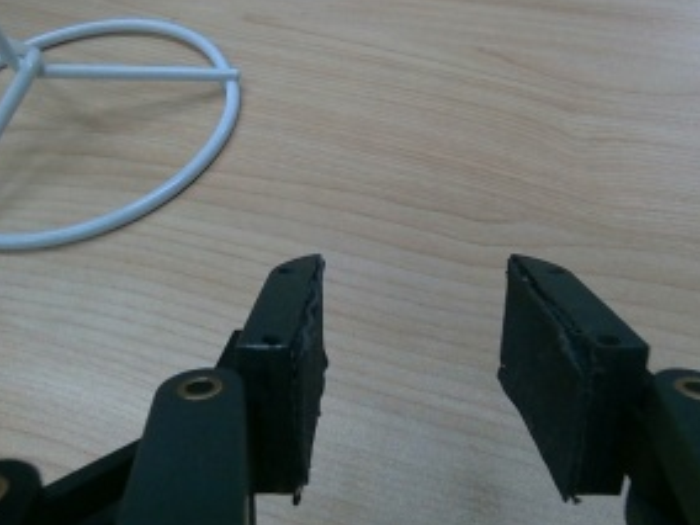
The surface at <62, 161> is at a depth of 0.21 meters.
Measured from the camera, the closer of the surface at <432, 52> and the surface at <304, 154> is the surface at <304, 154>.
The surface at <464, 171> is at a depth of 0.19 meters.
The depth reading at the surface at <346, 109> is 0.22 meters.
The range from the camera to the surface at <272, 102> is 0.22 meters.
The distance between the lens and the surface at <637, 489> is 0.07 meters.
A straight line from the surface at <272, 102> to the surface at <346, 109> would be 0.03 meters long.
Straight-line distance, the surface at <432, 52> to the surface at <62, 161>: 0.16 meters.
